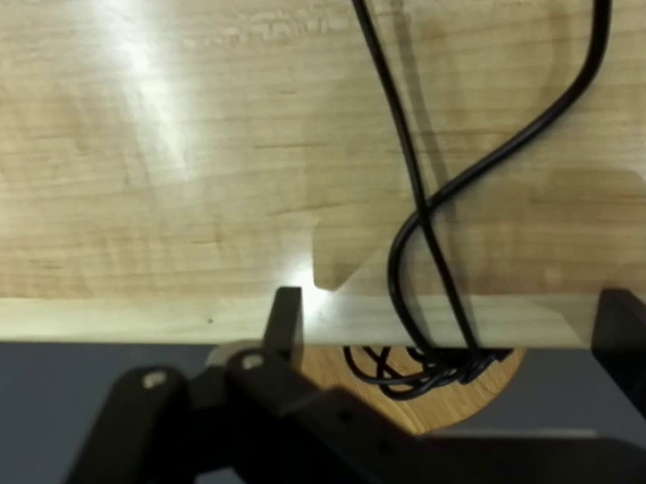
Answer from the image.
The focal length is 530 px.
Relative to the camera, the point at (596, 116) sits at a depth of 13.8 cm.
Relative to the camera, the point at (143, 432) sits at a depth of 9.2 cm.
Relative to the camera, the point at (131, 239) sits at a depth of 18.5 cm.
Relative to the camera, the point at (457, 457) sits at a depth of 8.3 cm.
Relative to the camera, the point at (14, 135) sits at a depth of 18.0 cm.
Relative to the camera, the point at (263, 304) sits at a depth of 18.3 cm.
